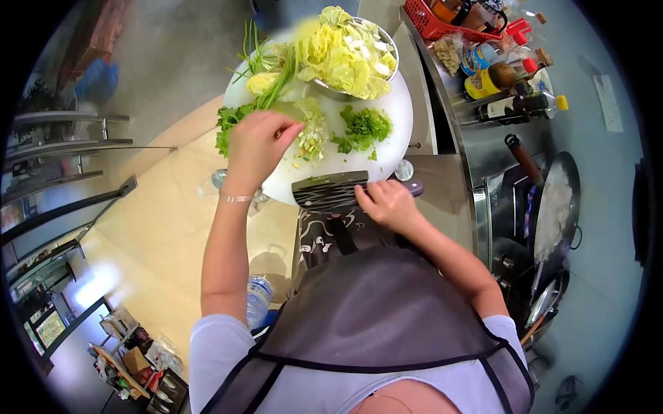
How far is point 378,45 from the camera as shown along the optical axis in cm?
28.1

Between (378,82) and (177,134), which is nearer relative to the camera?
(378,82)

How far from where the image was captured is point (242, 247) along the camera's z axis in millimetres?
302

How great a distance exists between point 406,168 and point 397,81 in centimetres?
20.5

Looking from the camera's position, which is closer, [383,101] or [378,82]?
[378,82]

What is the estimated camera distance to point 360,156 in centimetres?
43.3

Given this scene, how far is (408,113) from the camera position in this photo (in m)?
0.402

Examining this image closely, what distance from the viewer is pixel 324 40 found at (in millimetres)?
255

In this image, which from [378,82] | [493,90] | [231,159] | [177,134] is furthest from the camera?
[177,134]

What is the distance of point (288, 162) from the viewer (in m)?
0.425

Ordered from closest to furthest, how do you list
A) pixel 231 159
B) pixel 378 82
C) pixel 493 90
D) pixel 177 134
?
pixel 231 159 < pixel 378 82 < pixel 493 90 < pixel 177 134

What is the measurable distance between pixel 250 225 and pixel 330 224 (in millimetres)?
835

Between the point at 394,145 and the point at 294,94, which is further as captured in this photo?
the point at 394,145

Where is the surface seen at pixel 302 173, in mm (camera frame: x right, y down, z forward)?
(-45, -80, 427)

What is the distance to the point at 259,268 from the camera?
1.356 metres

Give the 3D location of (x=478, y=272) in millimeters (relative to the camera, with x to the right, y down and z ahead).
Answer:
(268, 105, 289)

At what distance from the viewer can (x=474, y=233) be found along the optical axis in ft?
1.688

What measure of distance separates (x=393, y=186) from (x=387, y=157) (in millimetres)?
119

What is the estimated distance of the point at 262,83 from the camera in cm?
33.6

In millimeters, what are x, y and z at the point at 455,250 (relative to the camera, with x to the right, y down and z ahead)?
(229, 67, 319)

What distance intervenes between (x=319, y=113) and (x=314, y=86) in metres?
0.062

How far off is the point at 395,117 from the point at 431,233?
25.4 cm

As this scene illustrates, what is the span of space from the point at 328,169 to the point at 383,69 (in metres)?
0.227
